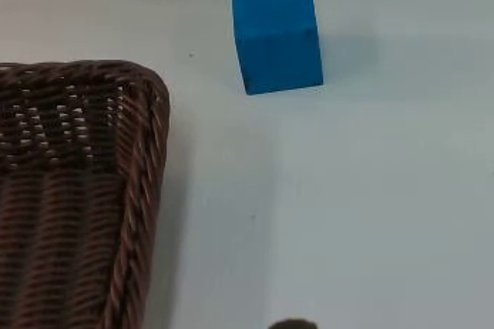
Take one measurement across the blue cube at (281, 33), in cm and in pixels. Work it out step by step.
Physical span ~ 4.8 cm
Edges: (235, 40), (316, 29)
Apparent span = sqrt((316 - 235)**2 + (40 - 29)**2) = 82 px
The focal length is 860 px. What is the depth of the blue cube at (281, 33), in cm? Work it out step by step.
Distance = focal length * physical span / apparent span = 860 * 4.8 / 82 = 50.3 cm
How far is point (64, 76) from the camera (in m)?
0.463
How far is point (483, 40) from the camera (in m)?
0.558
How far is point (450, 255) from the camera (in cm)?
45.3
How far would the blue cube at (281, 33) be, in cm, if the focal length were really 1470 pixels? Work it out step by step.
Distance = focal length * physical span / apparent span = 1470 * 4.8 / 82 = 86.0 cm
